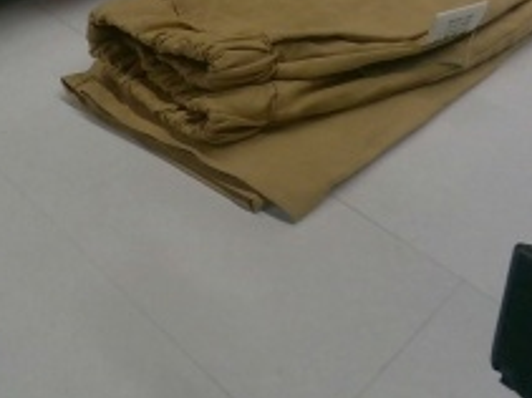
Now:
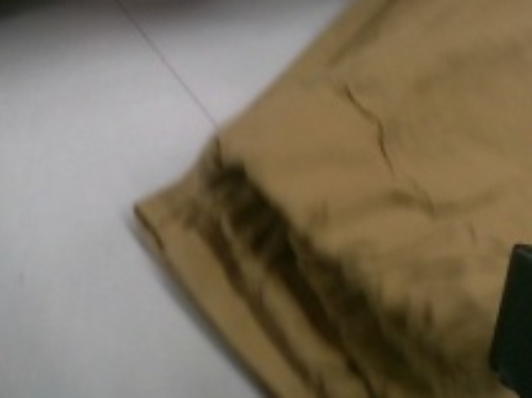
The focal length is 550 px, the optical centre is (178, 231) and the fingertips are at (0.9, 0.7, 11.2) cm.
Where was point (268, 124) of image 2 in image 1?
[115, 2]
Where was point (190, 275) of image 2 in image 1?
[97, 100]
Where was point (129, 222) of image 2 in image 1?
[62, 95]
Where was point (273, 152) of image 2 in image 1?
[119, 13]
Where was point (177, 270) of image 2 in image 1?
[89, 100]
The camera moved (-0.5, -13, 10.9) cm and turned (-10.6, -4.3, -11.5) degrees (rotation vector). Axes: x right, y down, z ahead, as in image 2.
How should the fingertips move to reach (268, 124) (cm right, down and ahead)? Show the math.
Same point in image 1: (115, 2)
Lens distortion: small
Corrected for the turn = (115, 2) rotated by (10.6, 4.3, 11.5) degrees = (214, -132)
Disparity in y = -132 - 124 = -256 px
Pixels from centre = -132 - 231 = -363 px
Depth = (focal length * move down - pixels from centre * move ahead) / disparity = (550 * (-13) - (-363) * 10.9) / (-256) = (-7150 - (-3956.7)) / (-256) = -3193.3 / (-256) = 12.5 cm
Right of the camera = (x - centre x) * depth / focal length = (268 - 178) * 12.5 / 550 = 2.0 cm
Down from the camera = (y - centre y) * depth / focal length = (124 - 231) * 12.5 / 550 = -2.4 cm
Offset = (right, down, depth) - fingertips = (2.0, -2.4, 12.5) - (0.9, 0.7, 11.2) = (1.1, -3.1, 1.3) cm
Between the fingers? no
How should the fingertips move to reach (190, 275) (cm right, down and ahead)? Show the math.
Same point in image 1: (97, 100)
Lens distortion: small
Corrected for the turn = (97, 100) rotated by (10.6, 4.3, 11.5) degrees = (175, -22)
Disparity in y = -22 - 275 = -297 px
Pixels from centre = -22 - 231 = -253 px
Depth = (focal length * move down - pixels from centre * move ahead) / disparity = (550 * (-13) - (-253) * 10.9) / (-297) = (-7150 - (-2757.7)) / (-297) = -4392.3 / (-297) = 14.8 cm
Right of the camera = (x - centre x) * depth / focal length = (190 - 178) * 14.8 / 550 = 0.3 cm
Down from the camera = (y - centre y) * depth / focal length = (275 - 231) * 14.8 / 550 = 1.2 cm
Offset = (right, down, depth) - fingertips = (0.3, 1.2, 14.8) - (0.9, 0.7, 11.2) = (-0.6, 0.5, 3.6) cm
Between the fingers? no
